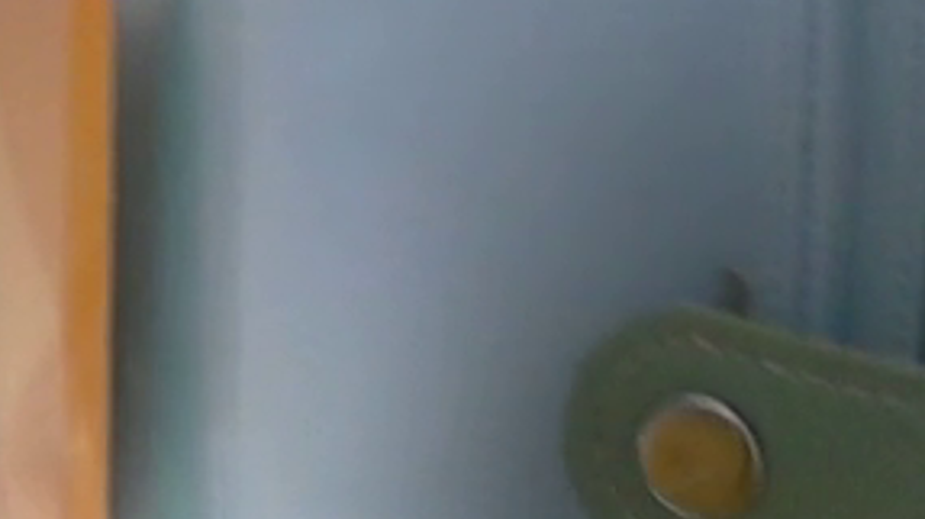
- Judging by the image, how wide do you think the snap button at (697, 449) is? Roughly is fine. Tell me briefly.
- I'd put it at 11 mm.
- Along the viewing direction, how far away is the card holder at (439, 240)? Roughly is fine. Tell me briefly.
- Looks like 115 mm.
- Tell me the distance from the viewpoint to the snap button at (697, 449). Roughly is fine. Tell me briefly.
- It's about 104 mm away.
